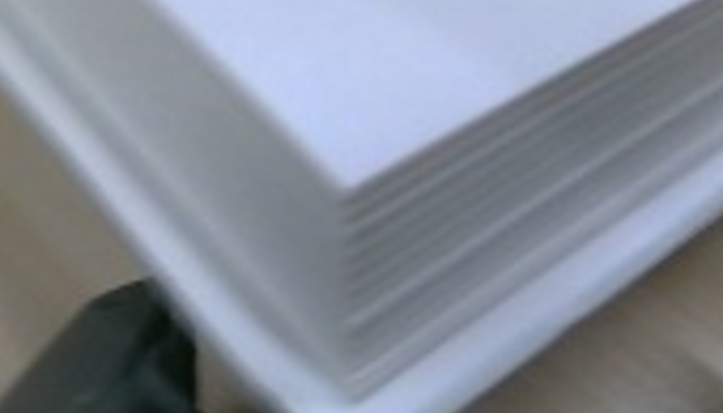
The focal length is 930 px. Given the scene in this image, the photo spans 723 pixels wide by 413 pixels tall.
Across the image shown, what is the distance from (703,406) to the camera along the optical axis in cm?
10.7

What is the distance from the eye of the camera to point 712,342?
0.112 meters

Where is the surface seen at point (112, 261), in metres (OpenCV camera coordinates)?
(-0.032, 0.007, 0.121)

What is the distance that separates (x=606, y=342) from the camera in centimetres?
11.2

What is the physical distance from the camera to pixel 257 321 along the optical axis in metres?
0.084

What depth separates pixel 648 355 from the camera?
0.111 metres

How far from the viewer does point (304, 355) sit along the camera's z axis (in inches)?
3.19

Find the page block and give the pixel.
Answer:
(389, 287)

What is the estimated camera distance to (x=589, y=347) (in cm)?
11.2

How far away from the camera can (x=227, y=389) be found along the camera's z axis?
11.1 cm
